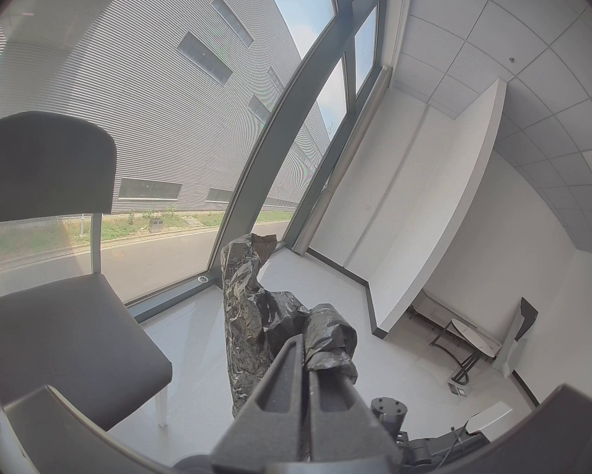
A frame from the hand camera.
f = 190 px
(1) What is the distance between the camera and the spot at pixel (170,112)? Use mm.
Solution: 499 millimeters
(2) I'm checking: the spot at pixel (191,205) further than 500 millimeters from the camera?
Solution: yep
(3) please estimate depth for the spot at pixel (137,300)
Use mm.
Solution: 725 millimeters
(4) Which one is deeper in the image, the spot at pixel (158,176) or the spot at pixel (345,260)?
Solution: the spot at pixel (345,260)
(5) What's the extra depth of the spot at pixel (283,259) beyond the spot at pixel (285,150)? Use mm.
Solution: 1270 millimeters
